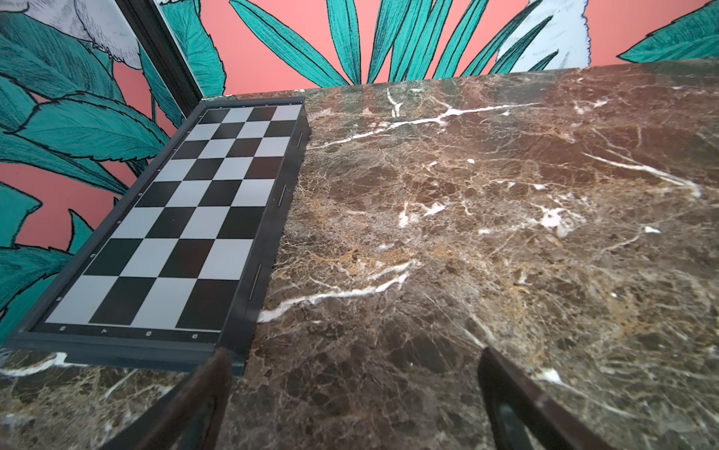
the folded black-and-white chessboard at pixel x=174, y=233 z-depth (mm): 178
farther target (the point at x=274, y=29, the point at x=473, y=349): point at x=274, y=29
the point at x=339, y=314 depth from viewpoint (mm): 170
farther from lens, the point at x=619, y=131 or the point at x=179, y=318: point at x=619, y=131
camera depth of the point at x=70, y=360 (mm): 166
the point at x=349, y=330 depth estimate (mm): 163
